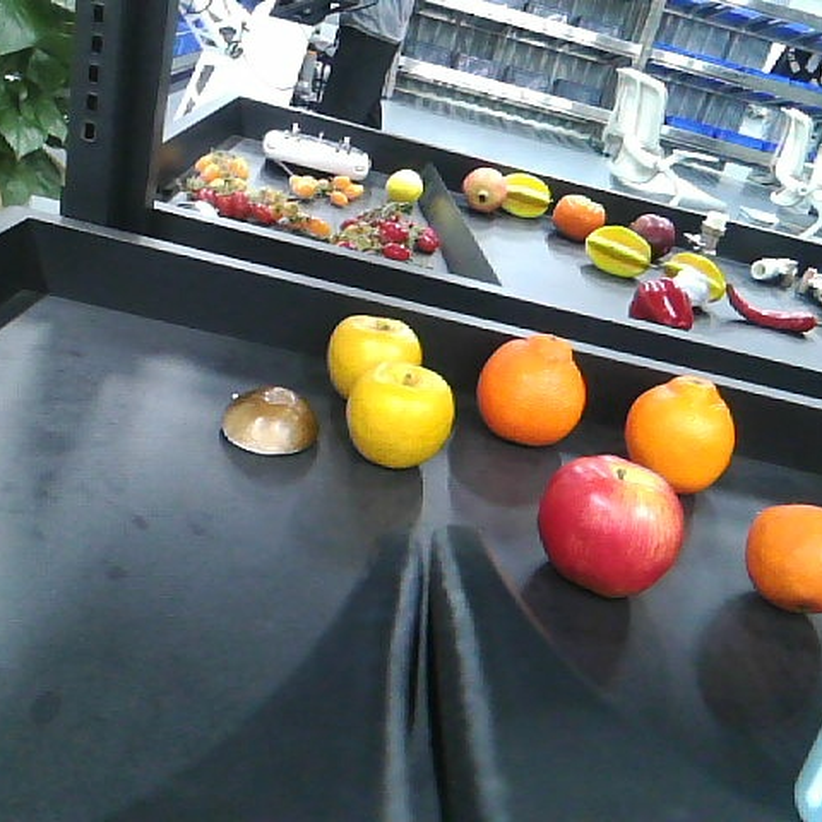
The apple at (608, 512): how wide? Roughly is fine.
94 mm
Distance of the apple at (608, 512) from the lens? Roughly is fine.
536 mm
